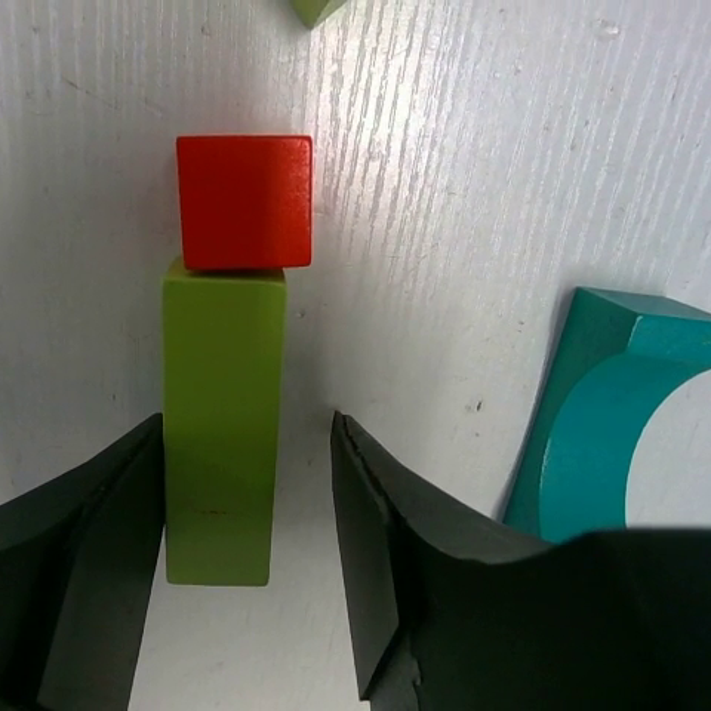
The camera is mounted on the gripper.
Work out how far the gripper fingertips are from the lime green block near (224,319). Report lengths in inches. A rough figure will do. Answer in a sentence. The distance from the fingertips to the lime green block near (224,319) is 2 in.
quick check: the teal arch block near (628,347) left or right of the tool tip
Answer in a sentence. To reach the teal arch block near (628,347), the hand has to go right.
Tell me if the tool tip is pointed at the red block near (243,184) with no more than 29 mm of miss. no
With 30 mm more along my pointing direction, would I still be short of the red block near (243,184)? no
